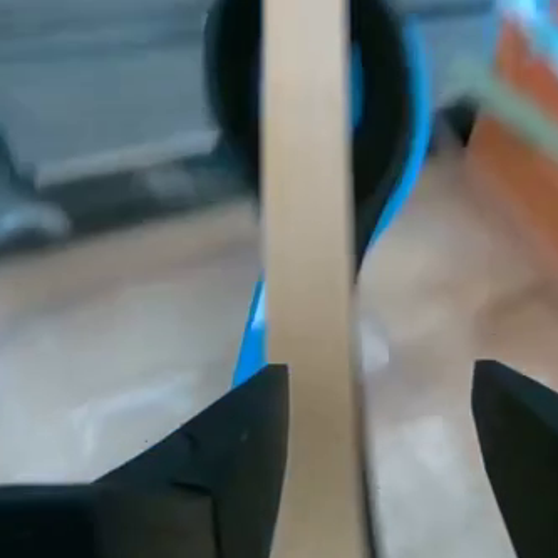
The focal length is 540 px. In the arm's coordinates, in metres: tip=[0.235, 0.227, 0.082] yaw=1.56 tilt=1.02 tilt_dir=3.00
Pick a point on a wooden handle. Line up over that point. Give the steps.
Wooden handle: at (307, 273)
Spot straight below the gripper: (372, 416)
Error right in the picture ≈ -0.017 m
Error up in the picture ≈ 0.026 m
Picture right, in the arm's axes = (cos(yaw), sin(yaw)) = (cos(1.56), sin(1.56)) = (0.011, 1.000)
Picture up, in the arm's axes = (-sin(yaw), cos(yaw)) = (-1.000, 0.011)
Move = error right × picture right + error up × picture up = -0.017 × (0.011, 1.000) + 0.026 × (-1.000, 0.011) = (-0.026, -0.017) m
Goal = tip + move = (0.235, 0.227) + (-0.026, -0.017) = (0.209, 0.210) m
Length of the move = √((-0.026)² + (-0.017)²) = 0.031 m
Already lined up (within 0.02 m)? 0.031 ≥ 0.02, so no
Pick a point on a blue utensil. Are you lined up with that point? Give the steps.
Blue utensil: at (396, 123)
Spot straight below the gripper: (372, 416)
Error right in the picture ≈ 0.004 m
Error up in the picture ≈ 0.078 m
Picture right, in the arm's axes = (cos(yaw), sin(yaw)) = (cos(1.56), sin(1.56)) = (0.011, 1.000)
Picture up, in the arm's axes = (-sin(yaw), cos(yaw)) = (-1.000, 0.011)
Move = error right × picture right + error up × picture up = 0.004 × (0.011, 1.000) + 0.078 × (-1.000, 0.011) = (-0.078, 0.005) m
Goal = tip + move = (0.235, 0.227) + (-0.078, 0.005) = (0.157, 0.232) m
Length of the move = √((-0.078)² + 0.005²) = 0.078 m
Lined up (within 0.02 m)? 0.078 ≥ 0.02, so no
